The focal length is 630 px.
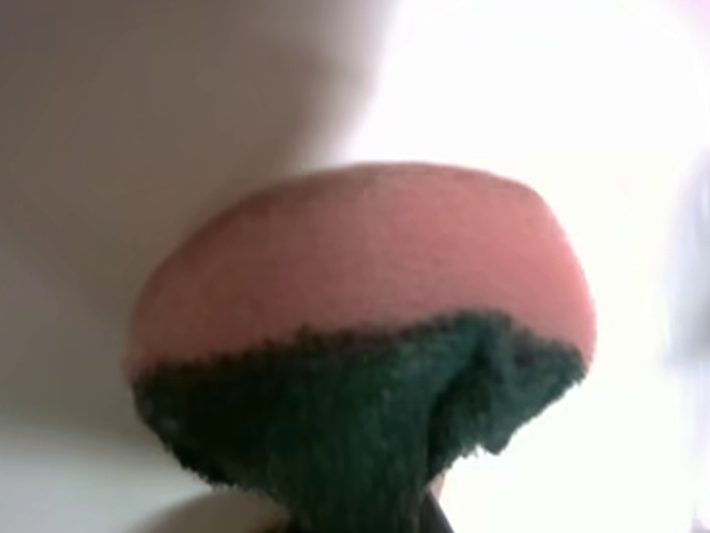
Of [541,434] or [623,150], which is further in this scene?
[541,434]

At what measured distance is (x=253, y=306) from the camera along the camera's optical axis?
7.9 centimetres

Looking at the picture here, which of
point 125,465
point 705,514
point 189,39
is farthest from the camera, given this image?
point 705,514

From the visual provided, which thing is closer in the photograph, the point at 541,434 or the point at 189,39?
the point at 189,39

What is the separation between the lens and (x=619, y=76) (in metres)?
0.08

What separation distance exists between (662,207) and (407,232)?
0.04 meters

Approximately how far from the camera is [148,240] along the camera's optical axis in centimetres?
7.9

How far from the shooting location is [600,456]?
11.3 cm

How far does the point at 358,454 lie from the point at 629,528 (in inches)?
3.15

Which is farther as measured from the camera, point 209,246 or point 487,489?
point 487,489

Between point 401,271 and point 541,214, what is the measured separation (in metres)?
0.02

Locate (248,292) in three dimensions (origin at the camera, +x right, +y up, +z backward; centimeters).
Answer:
(-1.3, -0.3, -7.9)

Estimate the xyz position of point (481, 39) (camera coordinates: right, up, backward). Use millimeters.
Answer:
(15, 26, -74)

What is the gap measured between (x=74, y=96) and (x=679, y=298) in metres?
0.09

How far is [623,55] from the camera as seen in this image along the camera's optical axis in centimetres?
7.7

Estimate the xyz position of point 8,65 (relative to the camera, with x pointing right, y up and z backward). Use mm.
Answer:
(-36, 21, -66)

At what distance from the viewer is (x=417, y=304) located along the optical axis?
0.263ft

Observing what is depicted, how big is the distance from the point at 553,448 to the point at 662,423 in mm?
21

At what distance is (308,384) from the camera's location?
77 millimetres

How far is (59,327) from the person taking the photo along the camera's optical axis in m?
0.08

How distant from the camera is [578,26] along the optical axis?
74 millimetres

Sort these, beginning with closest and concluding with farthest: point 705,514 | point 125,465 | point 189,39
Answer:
1. point 189,39
2. point 125,465
3. point 705,514

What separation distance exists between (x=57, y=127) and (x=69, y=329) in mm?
26
